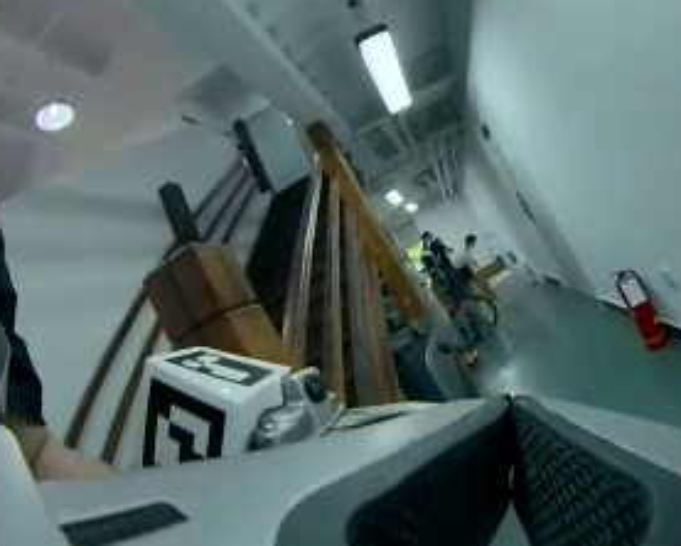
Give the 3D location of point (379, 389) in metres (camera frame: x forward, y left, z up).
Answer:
(1.553, -0.141, -0.480)

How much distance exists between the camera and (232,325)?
759 millimetres

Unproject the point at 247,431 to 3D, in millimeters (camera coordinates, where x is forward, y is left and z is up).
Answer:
(190, 48, -75)

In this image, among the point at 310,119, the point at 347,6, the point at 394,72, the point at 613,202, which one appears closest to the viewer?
the point at 613,202

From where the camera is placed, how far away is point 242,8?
5.305 feet

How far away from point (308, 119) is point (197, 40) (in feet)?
4.129

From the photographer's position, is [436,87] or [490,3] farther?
[436,87]

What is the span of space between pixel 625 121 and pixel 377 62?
5.272ft

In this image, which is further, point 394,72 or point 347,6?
point 394,72

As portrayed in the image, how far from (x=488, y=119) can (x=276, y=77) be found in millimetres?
1710

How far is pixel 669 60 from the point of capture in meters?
0.578

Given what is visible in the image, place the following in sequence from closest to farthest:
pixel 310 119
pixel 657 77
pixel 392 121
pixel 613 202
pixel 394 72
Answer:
pixel 657 77
pixel 613 202
pixel 394 72
pixel 310 119
pixel 392 121

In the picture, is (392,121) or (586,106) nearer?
(586,106)

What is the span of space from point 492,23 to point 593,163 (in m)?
0.955

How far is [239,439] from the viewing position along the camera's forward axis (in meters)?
0.183

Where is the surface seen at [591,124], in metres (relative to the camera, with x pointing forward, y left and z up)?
(1.188, -0.979, 0.620)

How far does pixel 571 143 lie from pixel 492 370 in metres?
1.973

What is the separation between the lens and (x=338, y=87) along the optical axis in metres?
2.801

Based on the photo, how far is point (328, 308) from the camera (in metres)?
1.348

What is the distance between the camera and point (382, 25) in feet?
5.960

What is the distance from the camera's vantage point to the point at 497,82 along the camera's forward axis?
6.633 feet

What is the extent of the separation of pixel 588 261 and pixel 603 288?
0.233 meters

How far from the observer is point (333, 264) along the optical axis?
1.612m
